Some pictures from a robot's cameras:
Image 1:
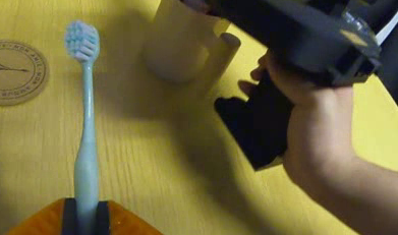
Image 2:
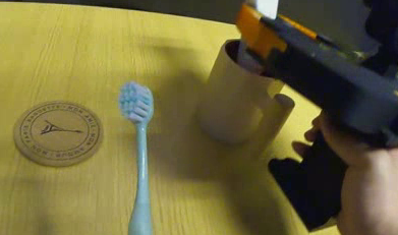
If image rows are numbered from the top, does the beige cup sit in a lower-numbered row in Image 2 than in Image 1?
no
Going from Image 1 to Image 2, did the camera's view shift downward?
no
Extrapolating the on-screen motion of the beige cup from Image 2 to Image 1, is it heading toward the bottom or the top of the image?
the top
